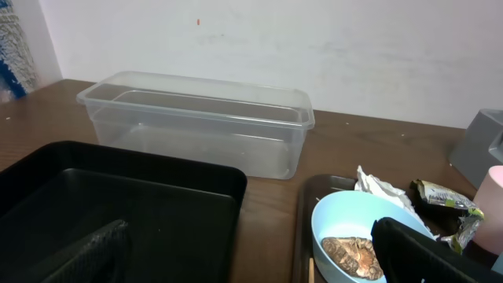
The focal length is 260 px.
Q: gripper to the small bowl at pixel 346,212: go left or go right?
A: Right
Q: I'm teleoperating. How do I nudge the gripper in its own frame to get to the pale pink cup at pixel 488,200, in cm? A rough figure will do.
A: 26 centimetres to the right, 11 centimetres down and 15 centimetres forward
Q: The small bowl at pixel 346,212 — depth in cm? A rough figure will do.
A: 30 centimetres
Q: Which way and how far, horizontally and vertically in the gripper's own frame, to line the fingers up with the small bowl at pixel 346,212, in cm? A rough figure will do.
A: 11 centimetres to the right and 13 centimetres down
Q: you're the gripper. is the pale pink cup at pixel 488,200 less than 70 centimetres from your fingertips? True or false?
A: True
